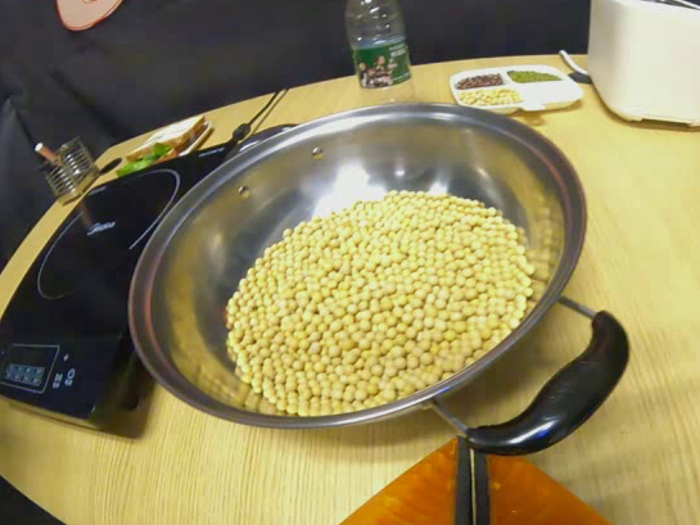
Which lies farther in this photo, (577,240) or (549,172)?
(549,172)

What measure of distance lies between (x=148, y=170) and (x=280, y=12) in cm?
46.4

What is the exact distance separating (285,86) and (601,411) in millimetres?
829

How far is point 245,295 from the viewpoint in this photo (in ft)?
0.900

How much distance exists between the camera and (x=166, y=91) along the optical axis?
808 millimetres

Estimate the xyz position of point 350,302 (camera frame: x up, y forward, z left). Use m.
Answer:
(-0.026, 0.242, 0.000)

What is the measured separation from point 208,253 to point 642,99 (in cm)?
42.6

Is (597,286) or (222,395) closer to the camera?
(222,395)

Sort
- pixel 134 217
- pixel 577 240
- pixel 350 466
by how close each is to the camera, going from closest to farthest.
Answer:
pixel 577 240 → pixel 350 466 → pixel 134 217

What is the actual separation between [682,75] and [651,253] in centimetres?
24.3

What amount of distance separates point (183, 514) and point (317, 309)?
16.9 cm

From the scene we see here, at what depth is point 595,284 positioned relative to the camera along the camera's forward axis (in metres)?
0.213

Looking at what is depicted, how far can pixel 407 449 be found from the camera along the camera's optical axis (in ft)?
0.582

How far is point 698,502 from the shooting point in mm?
100

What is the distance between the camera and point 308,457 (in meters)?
0.190

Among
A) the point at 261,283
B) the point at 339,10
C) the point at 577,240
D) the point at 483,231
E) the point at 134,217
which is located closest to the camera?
the point at 577,240

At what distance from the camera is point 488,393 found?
187 millimetres

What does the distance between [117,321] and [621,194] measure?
1.283 feet

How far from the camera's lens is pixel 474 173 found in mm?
265

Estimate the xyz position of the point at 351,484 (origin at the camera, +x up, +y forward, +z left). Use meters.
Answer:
(-0.120, 0.172, 0.007)

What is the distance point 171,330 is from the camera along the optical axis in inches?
8.54

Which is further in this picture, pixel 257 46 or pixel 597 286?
pixel 257 46

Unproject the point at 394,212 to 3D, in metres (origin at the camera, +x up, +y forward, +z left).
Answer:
(0.040, 0.289, -0.031)
